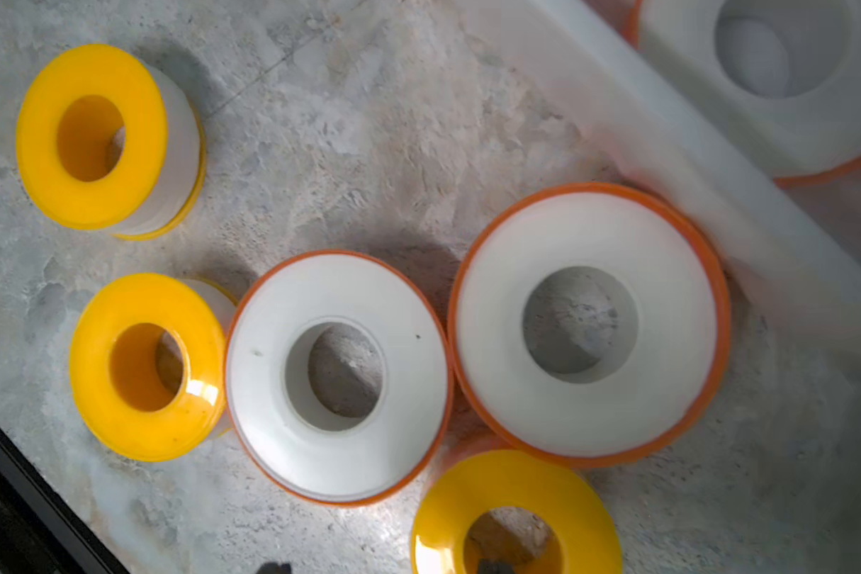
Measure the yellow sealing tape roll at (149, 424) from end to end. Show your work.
True size: about 5.6 cm
Edge pixels: (144, 460), (156, 274)
Size in the image = sqrt((156 - 144)^2 + (460 - 274)^2) = 186 px
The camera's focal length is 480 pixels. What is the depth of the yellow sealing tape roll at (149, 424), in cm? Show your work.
Depth = focal length * true size / size in the image = 480 * 5.6 / 186 = 14.5 cm
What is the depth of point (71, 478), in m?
0.188
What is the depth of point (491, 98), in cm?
15.5
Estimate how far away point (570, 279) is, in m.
0.151
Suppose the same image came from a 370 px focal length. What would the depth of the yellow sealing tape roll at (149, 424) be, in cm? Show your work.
Depth = focal length * true size / size in the image = 370 * 5.6 / 186 = 11.1 cm
